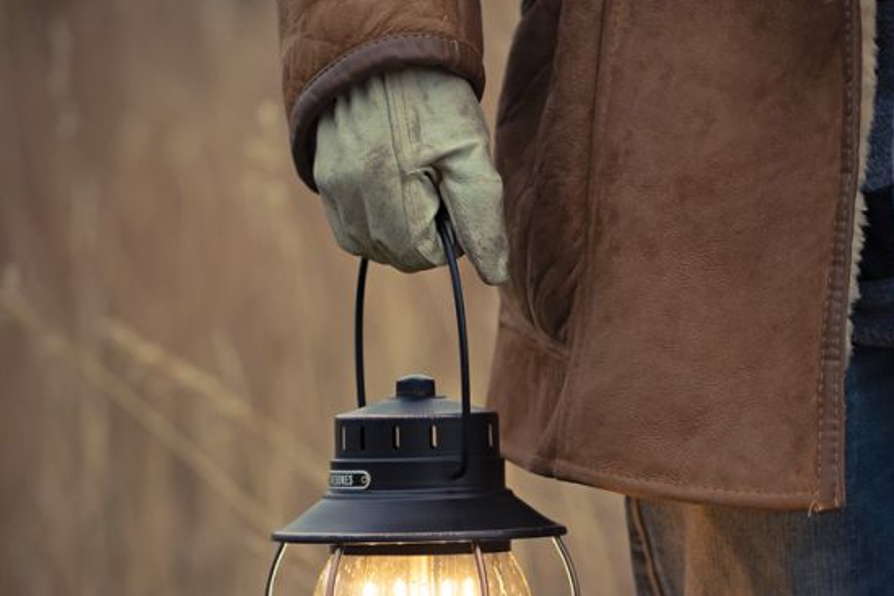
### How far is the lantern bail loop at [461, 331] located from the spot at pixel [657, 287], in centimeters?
11.0

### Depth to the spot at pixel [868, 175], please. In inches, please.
58.0

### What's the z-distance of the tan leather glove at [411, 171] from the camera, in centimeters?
143.1

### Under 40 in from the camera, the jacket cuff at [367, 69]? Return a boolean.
False

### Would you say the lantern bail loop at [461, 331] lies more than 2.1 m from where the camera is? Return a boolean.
False

